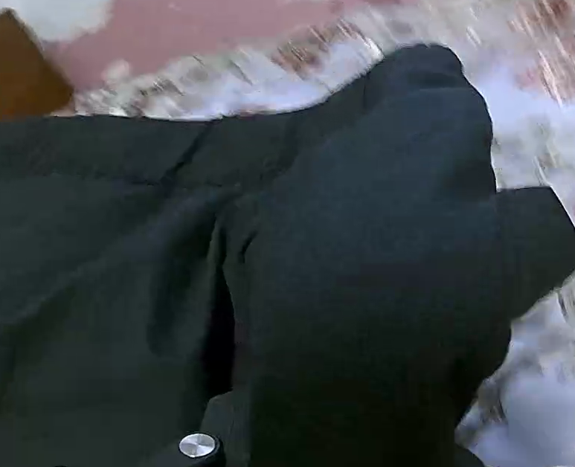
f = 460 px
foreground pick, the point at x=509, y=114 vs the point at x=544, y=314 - The point at x=544, y=314
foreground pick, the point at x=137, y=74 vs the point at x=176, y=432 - The point at x=176, y=432
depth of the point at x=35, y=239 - 7 in
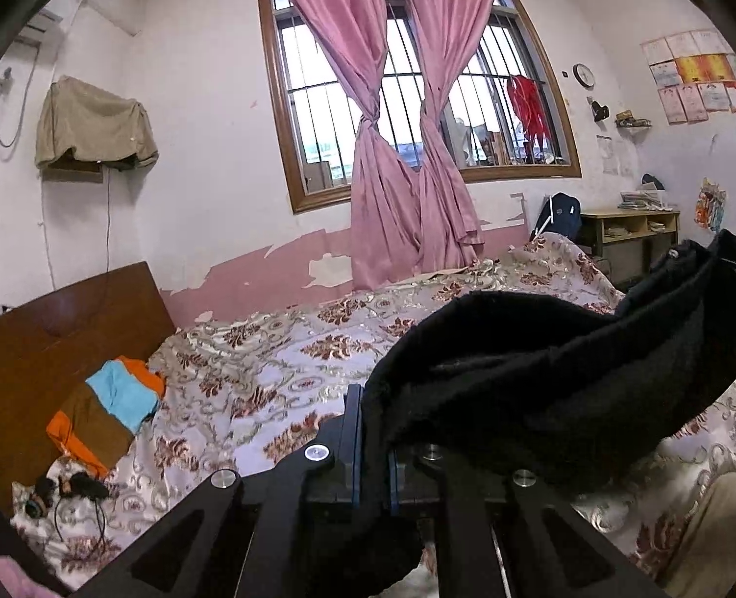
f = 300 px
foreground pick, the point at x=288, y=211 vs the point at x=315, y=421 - The point at x=315, y=421
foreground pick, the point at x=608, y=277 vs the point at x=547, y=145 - The point at x=608, y=277
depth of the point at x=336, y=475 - 3 in
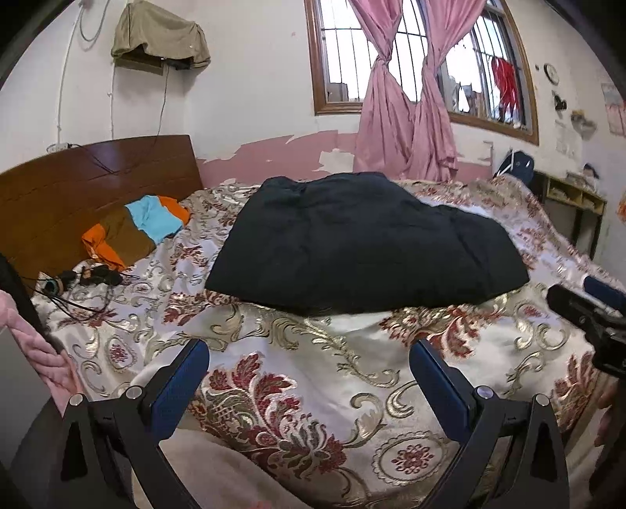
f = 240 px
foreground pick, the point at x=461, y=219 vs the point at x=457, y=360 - The point at x=457, y=360
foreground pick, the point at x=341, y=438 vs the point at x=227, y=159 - The point at x=341, y=438
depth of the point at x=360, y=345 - 12 in
